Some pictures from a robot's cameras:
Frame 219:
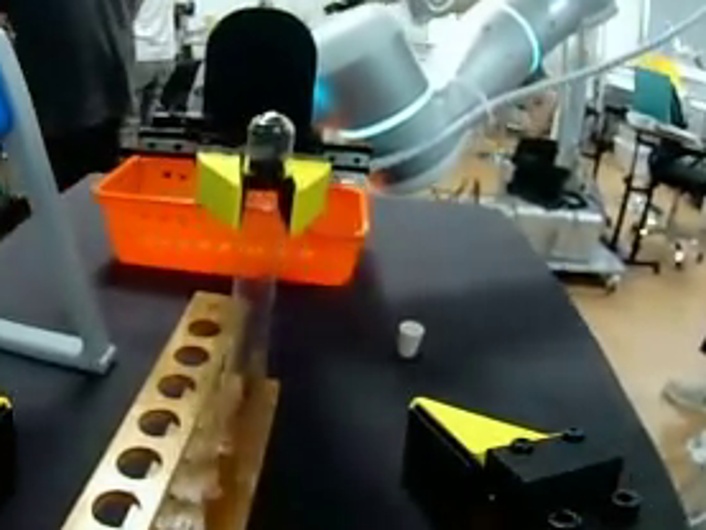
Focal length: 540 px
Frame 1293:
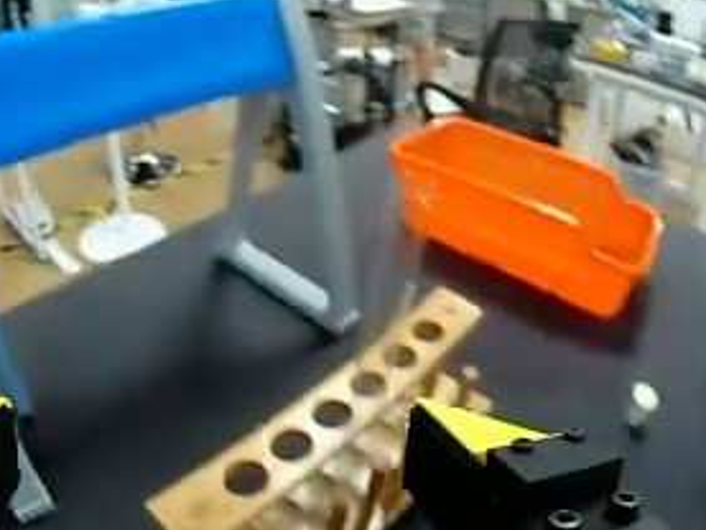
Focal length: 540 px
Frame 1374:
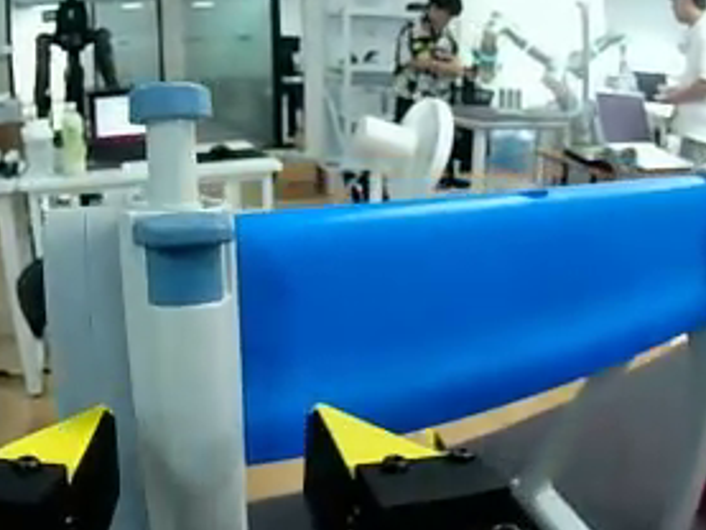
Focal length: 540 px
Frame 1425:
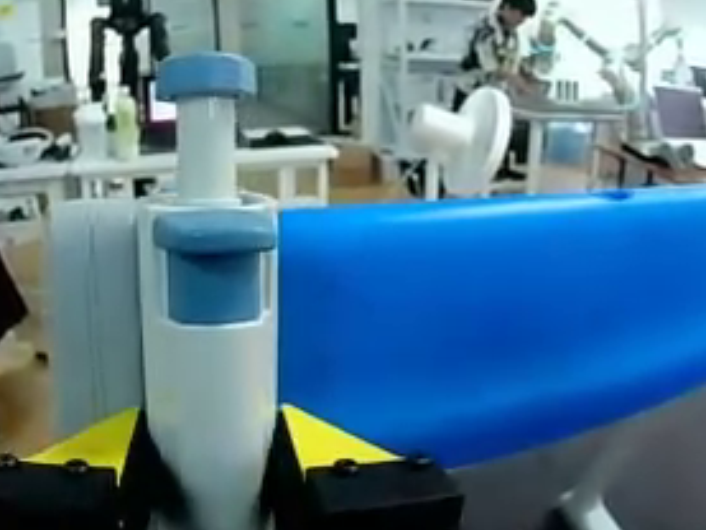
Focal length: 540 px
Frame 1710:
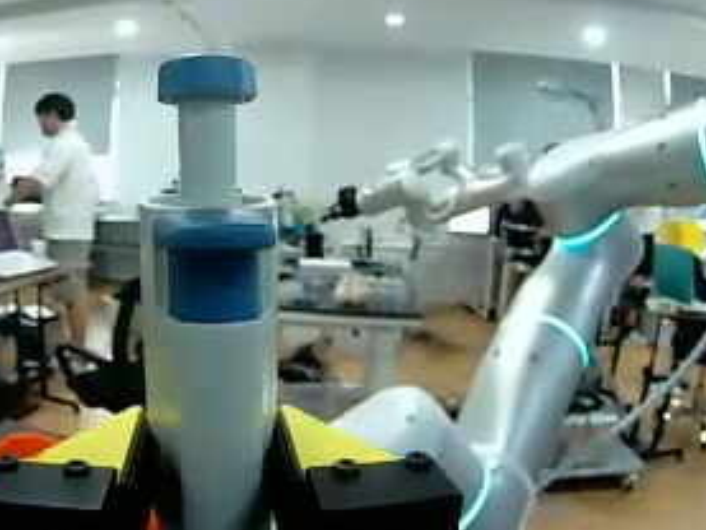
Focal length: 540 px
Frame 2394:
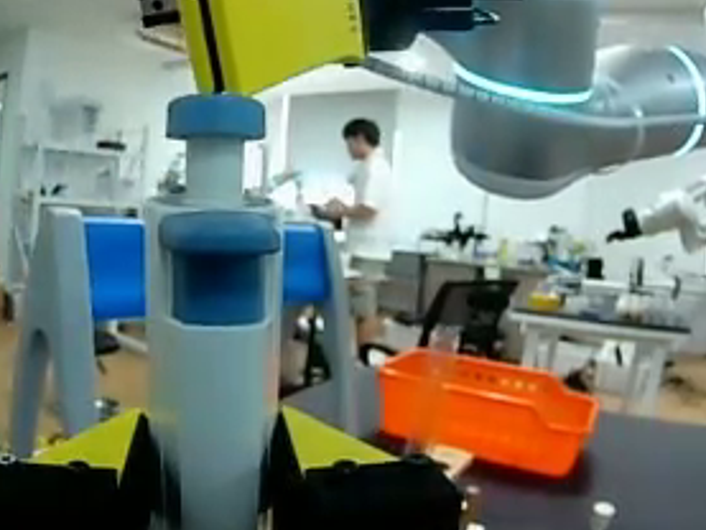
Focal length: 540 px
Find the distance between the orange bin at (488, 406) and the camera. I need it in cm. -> 62.5cm
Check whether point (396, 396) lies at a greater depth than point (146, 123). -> No
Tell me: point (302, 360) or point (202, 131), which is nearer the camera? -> Point (202, 131)
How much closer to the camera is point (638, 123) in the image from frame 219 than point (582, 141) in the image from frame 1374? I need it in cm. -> 38.2cm
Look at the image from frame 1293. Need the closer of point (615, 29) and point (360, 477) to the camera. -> Point (360, 477)
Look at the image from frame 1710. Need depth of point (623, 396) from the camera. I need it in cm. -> 286.5cm
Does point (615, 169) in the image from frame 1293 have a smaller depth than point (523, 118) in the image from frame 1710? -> Yes
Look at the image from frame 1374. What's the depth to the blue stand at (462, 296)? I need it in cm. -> 16.4cm
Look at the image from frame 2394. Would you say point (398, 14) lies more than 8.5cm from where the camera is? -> Yes
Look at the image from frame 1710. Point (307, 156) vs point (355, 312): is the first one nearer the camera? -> No
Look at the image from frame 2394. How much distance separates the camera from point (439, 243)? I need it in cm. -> 484.9cm
